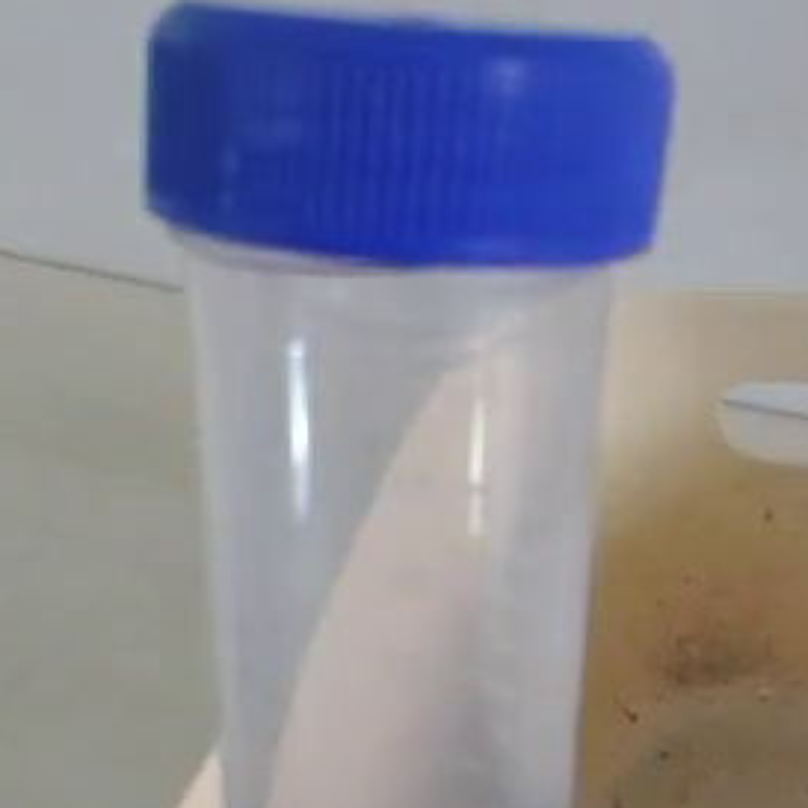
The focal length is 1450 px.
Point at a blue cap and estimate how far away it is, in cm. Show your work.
Pixel: (315, 134)
Endpoints: (395, 265), (414, 23)
Apparent span = √((414 - 395)² + (265 - 23)²) = 243 px
True span ≈ 1.3 cm
Distance = focal length × true span / apparent span = 1450 × 1.3 / 243 = 7.8 cm
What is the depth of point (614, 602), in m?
0.395
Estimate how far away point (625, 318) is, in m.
0.331
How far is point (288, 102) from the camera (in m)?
0.081
